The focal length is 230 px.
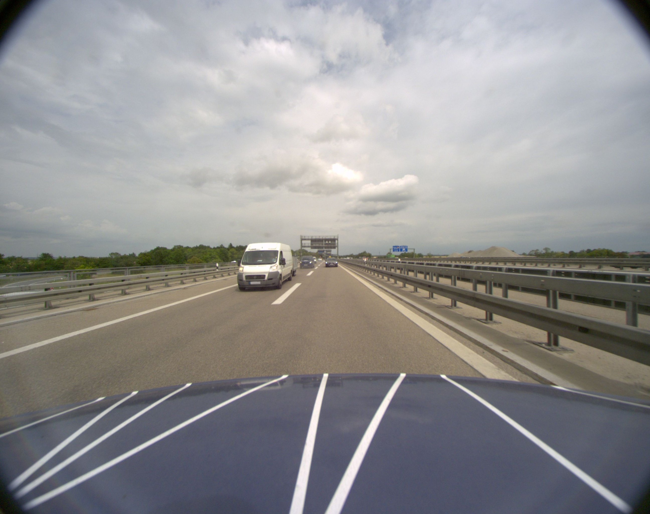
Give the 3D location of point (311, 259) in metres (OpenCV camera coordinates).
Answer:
(-2.12, -0.04, 32.43)

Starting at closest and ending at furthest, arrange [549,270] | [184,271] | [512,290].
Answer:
[512,290] < [184,271] < [549,270]

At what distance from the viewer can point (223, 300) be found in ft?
31.0

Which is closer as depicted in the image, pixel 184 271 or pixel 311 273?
pixel 184 271

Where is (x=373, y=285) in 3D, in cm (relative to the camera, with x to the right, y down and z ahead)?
(253, 141, 1214)

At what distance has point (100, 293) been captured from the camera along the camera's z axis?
28.4ft

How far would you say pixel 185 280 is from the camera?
13.7m

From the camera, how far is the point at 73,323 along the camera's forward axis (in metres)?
6.43

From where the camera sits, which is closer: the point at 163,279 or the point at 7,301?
the point at 7,301

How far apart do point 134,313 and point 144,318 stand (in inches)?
44.1

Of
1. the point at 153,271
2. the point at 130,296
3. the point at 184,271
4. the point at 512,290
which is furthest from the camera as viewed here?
the point at 184,271

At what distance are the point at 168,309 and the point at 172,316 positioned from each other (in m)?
1.69

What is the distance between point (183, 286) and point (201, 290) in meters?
1.93

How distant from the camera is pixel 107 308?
325 inches

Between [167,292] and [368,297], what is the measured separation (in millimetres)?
10052

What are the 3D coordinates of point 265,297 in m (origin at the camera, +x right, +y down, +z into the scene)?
(-2.60, 1.61, 9.83)

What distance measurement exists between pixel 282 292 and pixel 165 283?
6550 millimetres

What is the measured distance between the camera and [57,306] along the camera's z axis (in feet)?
26.9

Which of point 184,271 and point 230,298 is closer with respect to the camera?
point 230,298

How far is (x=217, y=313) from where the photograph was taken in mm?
7133

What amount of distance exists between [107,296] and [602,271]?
3114 cm

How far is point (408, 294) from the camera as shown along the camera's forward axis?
919 cm

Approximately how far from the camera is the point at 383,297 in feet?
29.6
